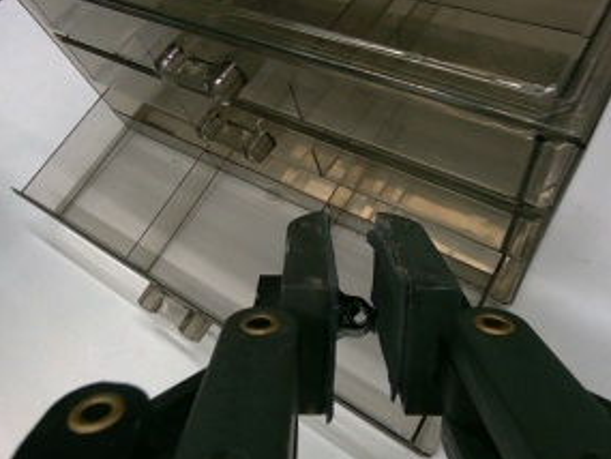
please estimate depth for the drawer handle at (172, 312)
roughly 19.8 cm
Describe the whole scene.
A clear, smoky-tinted plastic drawer unit sits on a pale surface, with its bottom drawer pulled open. The open drawer has dividers and looks empty. A black two-fingered gripper reaches in from the bottom of the view, its jaws apart over the open drawer.
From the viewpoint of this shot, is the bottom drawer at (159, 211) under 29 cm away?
yes
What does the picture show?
A black robot gripper over the open bottom drawer of a transparent, smoky-tinted plastic drawer unit.
